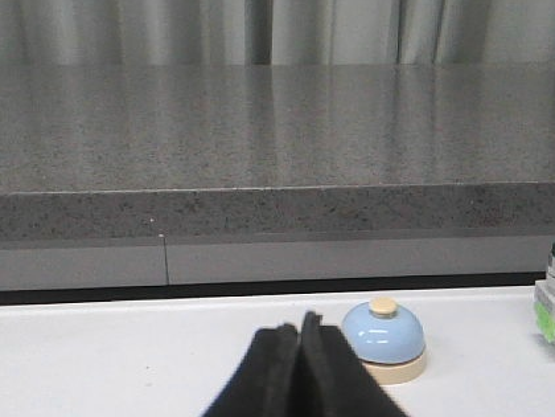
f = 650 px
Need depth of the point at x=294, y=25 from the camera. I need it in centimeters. 110.8 centimetres
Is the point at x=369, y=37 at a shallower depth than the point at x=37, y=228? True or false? false
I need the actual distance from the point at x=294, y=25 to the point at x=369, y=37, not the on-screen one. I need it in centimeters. 13.0 centimetres
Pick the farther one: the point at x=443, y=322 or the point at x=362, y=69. the point at x=362, y=69
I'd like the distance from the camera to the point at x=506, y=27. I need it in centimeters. 117.2 centimetres
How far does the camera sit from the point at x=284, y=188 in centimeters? 51.0 centimetres
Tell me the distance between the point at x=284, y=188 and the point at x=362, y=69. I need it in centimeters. 58.2 centimetres
